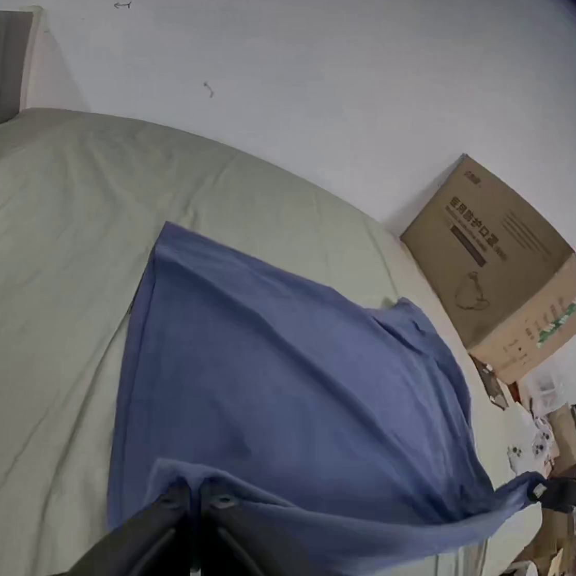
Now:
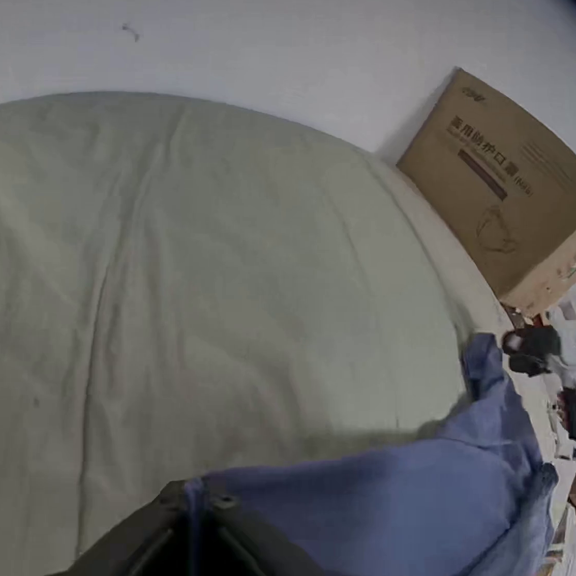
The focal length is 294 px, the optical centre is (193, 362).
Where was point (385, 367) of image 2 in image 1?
[331, 327]
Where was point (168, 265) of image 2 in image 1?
[203, 237]
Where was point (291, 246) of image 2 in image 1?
[282, 251]
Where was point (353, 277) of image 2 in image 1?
[321, 279]
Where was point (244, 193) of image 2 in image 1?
[260, 217]
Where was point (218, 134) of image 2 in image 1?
[254, 180]
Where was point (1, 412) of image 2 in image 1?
[94, 267]
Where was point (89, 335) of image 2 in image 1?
[153, 251]
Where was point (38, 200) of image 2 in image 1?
[130, 184]
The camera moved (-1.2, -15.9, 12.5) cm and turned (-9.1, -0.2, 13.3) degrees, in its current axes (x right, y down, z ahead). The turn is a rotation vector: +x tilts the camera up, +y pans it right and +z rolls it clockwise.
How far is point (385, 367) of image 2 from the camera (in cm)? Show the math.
Same point in image 1: (331, 327)
Lens distortion: too large to triangulate
Estimated depth ≈ 24.8 cm
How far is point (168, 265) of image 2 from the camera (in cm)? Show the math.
Same point in image 1: (203, 237)
Lens distortion: too large to triangulate
Estimated depth ≈ 24.5 cm
